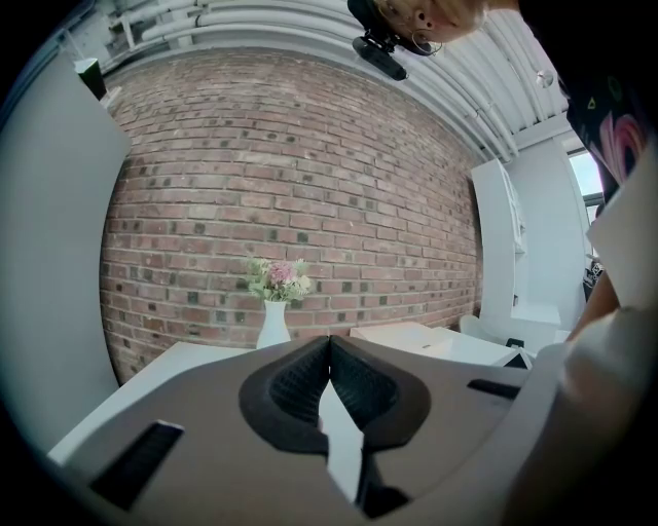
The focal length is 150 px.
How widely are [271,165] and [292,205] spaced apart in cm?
18.9

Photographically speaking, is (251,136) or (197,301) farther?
(251,136)

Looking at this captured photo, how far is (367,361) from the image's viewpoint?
6.5 cm

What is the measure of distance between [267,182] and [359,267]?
492mm

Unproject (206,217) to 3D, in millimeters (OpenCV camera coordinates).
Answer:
(-428, -153, 456)

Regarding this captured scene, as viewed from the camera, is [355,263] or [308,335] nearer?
[308,335]

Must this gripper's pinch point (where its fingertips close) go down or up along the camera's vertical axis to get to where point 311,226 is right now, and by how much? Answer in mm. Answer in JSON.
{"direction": "up", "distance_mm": 181}

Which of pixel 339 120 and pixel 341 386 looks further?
pixel 339 120

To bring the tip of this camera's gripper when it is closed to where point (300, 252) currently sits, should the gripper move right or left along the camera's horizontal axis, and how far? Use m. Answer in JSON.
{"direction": "left", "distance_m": 0.106}

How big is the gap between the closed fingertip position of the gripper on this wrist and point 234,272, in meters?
0.50

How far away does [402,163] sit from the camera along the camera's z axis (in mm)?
753

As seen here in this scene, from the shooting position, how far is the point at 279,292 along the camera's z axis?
1.287 feet

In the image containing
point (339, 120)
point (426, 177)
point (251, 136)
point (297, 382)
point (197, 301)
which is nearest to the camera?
point (297, 382)

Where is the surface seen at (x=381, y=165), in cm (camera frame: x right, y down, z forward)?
(27.8, -48.6, 70.1)

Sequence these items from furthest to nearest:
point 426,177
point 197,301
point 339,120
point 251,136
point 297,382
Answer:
point 426,177, point 339,120, point 251,136, point 197,301, point 297,382

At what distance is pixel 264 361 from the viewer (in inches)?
2.56

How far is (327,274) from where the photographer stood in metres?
0.59

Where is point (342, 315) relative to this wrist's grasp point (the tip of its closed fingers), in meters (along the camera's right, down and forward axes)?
(0.053, 0.170, 0.491)

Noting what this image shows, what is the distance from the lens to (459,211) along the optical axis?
0.93 m

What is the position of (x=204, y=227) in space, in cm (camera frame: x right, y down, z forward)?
(-43.2, -11.5, 45.4)

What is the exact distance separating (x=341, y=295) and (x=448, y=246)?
79.7cm

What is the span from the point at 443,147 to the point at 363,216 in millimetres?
1152

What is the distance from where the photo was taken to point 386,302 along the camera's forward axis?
2.202ft

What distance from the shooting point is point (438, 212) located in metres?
0.83

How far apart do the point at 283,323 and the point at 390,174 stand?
83.0cm

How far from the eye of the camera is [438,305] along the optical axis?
31.48 inches

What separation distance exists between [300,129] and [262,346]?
85.0cm
